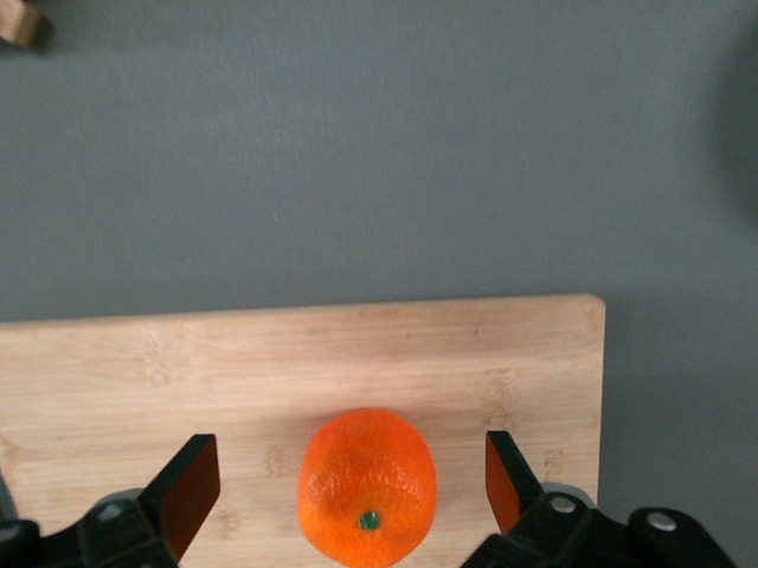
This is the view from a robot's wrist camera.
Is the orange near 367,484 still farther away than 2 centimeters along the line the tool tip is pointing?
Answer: yes
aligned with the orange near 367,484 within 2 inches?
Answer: yes
